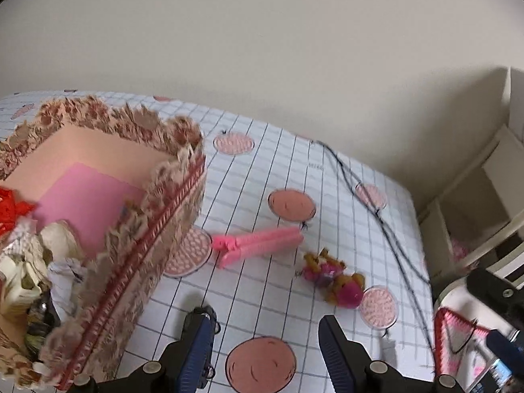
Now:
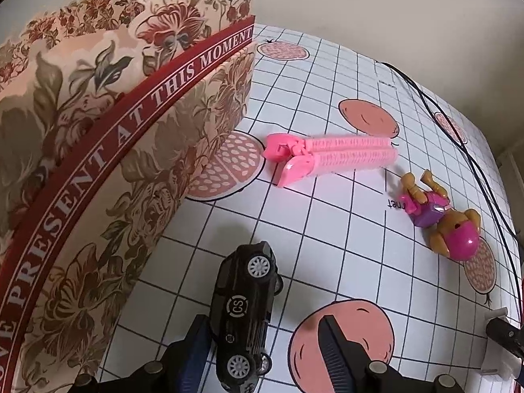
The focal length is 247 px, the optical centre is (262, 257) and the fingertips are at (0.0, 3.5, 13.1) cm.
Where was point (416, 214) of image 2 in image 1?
[314, 279]
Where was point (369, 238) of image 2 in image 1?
[278, 298]
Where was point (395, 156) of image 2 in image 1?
[304, 239]
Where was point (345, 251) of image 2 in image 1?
[260, 307]
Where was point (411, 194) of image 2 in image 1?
[310, 266]
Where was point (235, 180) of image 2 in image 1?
[193, 263]
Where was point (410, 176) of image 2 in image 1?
[310, 254]
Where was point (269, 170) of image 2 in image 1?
[214, 256]
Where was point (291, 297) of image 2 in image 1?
[226, 335]
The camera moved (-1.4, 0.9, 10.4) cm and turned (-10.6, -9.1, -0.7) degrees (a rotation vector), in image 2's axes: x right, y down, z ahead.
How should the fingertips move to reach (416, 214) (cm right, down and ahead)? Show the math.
Match in image 1: (314, 279)
Lens distortion: too large to triangulate
Depth by eye ≈ 15.8 cm
Right of the camera ≈ 11.6 cm
Down from the camera ≈ -3.3 cm
Offset = (right, down, depth) - fingertips = (11.6, -3.3, 15.8) - (0.0, 3.5, 13.1) = (11.6, -6.8, 2.7) cm
Would closing now pinch that exact spot? no
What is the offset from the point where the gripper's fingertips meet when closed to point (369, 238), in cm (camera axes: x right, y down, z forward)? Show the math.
Match in image 1: (278, 298)
Lens distortion: too large to triangulate
Depth by eye ≈ 15.7 cm
Right of the camera ≈ 7.3 cm
Down from the camera ≈ -1.3 cm
Offset = (right, down, depth) - fingertips = (7.3, -1.3, 15.7) - (0.0, 3.5, 13.1) = (7.3, -4.8, 2.6) cm
Would closing now pinch that exact spot? no
